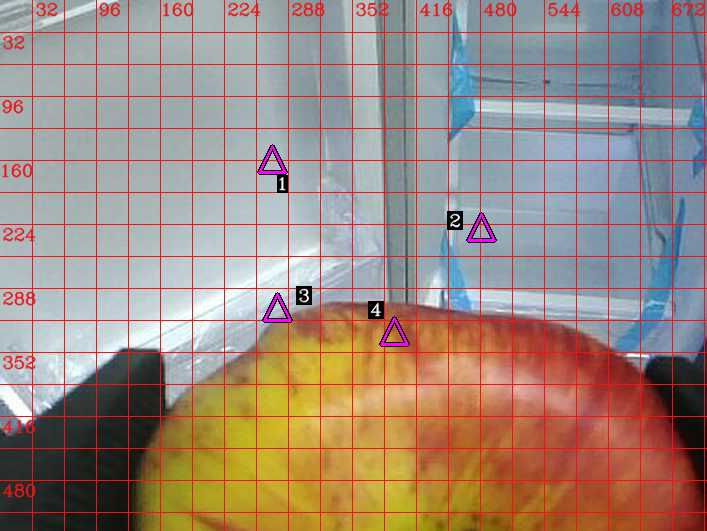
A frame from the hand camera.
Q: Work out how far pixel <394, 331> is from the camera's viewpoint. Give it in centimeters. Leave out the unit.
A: 10.1
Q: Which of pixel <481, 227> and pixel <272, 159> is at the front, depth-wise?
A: pixel <272, 159>
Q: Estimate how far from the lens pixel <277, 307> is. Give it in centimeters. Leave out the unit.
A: 64.3
